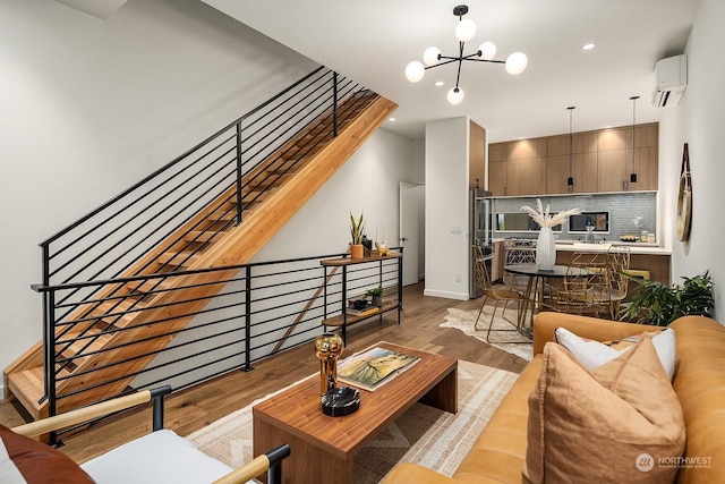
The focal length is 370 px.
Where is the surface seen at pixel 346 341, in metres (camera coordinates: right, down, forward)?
(-0.17, 1.04, 3.82)

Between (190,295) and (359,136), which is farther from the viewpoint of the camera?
(359,136)

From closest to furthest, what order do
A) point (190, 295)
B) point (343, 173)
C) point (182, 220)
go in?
point (190, 295), point (182, 220), point (343, 173)

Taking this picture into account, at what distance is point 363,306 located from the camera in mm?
4172

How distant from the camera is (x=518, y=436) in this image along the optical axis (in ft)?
4.25

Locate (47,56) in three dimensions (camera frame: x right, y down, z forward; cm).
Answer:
(-239, -141, 278)

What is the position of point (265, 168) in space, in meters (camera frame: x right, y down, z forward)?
(-1.10, -0.84, 4.18)

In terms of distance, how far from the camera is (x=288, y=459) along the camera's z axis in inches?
63.9

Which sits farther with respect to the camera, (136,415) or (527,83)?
(527,83)

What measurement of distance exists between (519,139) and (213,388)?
271 inches

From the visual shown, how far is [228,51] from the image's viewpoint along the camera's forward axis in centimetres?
401

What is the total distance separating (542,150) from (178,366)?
6943mm

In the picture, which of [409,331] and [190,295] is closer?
[190,295]

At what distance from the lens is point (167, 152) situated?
3486 millimetres

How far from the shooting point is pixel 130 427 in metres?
2.24

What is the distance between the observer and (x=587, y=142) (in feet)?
21.6

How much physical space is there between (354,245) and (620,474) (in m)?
3.31

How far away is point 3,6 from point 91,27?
522 millimetres

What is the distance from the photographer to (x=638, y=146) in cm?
614

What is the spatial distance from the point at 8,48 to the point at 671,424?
4.08 meters

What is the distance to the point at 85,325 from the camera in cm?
294

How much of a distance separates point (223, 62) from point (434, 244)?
13.0 ft

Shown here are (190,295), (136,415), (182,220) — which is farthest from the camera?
(182,220)
